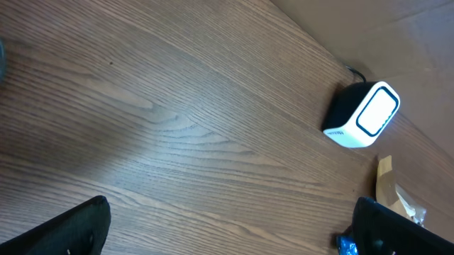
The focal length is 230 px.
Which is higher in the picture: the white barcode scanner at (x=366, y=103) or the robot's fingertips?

the white barcode scanner at (x=366, y=103)

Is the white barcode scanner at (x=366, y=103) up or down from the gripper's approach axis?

down

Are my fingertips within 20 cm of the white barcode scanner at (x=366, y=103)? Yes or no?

no

